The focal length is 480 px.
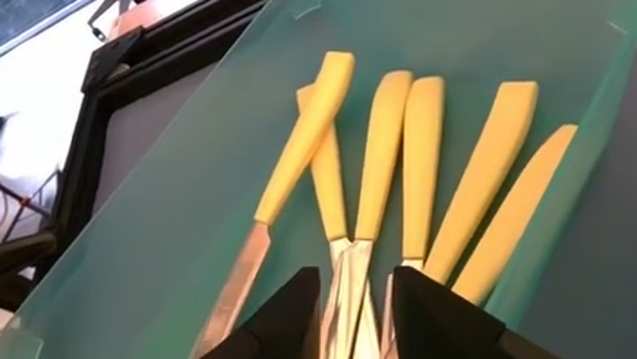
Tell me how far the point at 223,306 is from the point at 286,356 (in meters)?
0.18

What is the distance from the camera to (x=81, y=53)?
2660 millimetres

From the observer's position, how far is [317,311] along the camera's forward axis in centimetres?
8.3

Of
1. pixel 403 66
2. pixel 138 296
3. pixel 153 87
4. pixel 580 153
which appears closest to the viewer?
pixel 580 153

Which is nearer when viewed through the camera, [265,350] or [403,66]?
[265,350]

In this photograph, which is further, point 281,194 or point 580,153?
point 281,194

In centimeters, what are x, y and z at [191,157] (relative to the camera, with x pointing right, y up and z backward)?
(-7.0, 1.2, -25.8)

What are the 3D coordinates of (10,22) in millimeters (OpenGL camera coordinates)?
(-1970, 1002, -3022)

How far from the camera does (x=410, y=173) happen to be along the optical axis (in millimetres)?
232

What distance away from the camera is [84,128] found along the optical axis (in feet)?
1.26

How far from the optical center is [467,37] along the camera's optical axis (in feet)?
0.77

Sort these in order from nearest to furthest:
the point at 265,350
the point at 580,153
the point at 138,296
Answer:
the point at 265,350, the point at 580,153, the point at 138,296

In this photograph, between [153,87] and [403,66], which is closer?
[403,66]

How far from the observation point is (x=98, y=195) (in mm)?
349

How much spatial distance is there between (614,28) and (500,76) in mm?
61

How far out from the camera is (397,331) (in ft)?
0.32

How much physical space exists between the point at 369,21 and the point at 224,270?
0.16 m

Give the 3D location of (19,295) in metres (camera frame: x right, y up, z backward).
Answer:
(-0.206, -0.080, -0.317)

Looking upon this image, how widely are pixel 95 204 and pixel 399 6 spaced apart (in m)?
0.25

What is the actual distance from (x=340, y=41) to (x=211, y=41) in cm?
13.9

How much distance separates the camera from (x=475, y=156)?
21.9cm

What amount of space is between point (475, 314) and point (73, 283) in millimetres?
207

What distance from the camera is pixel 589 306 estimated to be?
176mm
